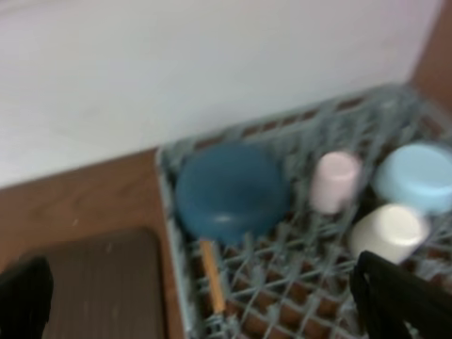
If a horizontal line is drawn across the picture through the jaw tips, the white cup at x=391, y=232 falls above it.
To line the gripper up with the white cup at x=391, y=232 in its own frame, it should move 24 centimeters right and 16 centimeters down.
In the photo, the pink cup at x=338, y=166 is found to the right of the gripper.
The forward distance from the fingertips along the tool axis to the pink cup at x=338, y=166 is 36 centimeters.
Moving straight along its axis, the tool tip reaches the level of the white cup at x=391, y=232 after 24 centimeters.
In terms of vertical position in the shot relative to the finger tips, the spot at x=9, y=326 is further down.
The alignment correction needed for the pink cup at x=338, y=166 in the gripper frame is 22 centimeters right and 12 centimeters down.
